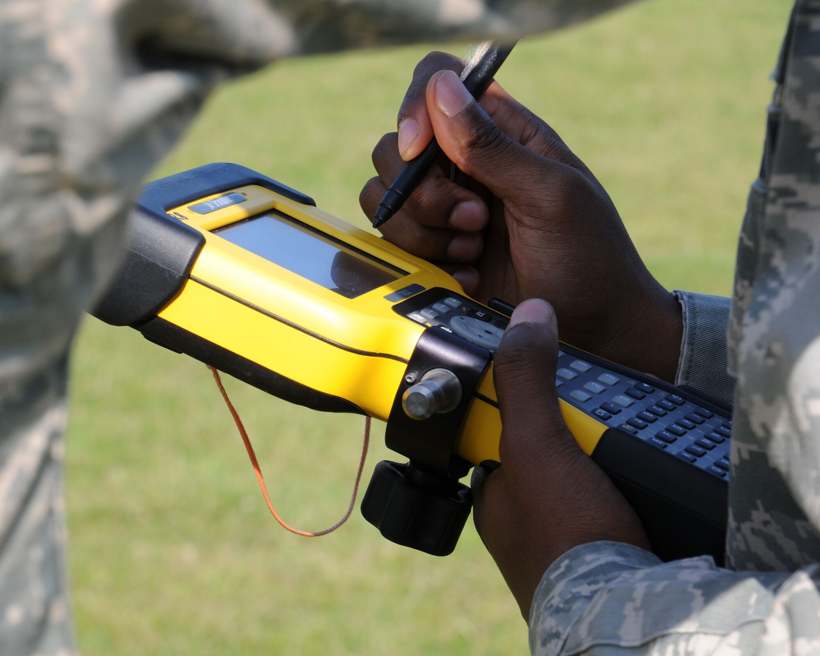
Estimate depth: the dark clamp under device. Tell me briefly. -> I'd estimate 48.3 cm.
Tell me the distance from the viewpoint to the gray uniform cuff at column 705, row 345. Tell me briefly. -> Close to 60.0 cm.
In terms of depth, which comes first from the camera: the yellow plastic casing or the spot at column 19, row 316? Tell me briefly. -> The spot at column 19, row 316 is nearer.
